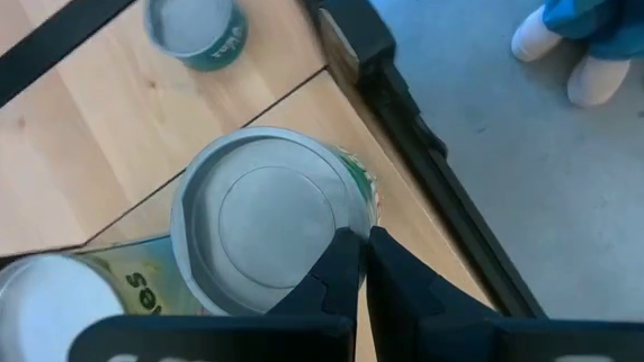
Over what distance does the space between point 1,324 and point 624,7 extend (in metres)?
1.115

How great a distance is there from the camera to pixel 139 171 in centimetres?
28.7

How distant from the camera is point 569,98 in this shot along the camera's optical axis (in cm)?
102.2

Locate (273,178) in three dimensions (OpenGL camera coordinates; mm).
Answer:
(-16, 1, -120)

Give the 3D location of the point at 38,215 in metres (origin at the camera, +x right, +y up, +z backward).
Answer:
(-0.233, -0.028, -0.298)

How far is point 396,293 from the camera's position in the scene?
0.069 metres

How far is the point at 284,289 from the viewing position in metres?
0.119

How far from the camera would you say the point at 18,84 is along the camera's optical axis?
0.314ft

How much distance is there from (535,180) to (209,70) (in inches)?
40.90

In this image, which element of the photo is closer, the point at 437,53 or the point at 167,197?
the point at 167,197

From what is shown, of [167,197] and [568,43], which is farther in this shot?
[568,43]

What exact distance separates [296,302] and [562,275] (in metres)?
1.204

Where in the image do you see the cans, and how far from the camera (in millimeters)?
[266, 215], 121 millimeters

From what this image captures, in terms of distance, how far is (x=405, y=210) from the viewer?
21.3 centimetres

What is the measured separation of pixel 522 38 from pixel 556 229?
1.792 ft

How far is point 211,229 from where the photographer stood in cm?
12.4

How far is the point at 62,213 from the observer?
0.970ft

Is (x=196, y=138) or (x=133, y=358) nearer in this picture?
(x=133, y=358)
